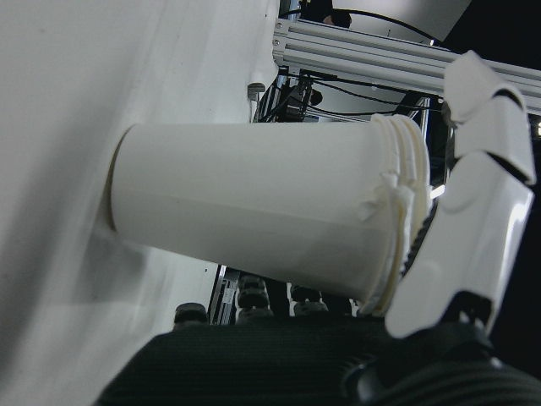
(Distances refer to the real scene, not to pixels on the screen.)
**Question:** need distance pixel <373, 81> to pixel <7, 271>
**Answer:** 0.594 metres

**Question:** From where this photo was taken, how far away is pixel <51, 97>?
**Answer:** 0.107 metres

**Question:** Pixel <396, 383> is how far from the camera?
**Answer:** 0.070 metres

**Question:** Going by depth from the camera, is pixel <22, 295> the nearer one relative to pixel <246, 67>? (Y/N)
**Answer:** Y

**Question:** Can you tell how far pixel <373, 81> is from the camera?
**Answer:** 0.610 metres

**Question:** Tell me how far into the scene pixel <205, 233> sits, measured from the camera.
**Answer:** 0.147 metres

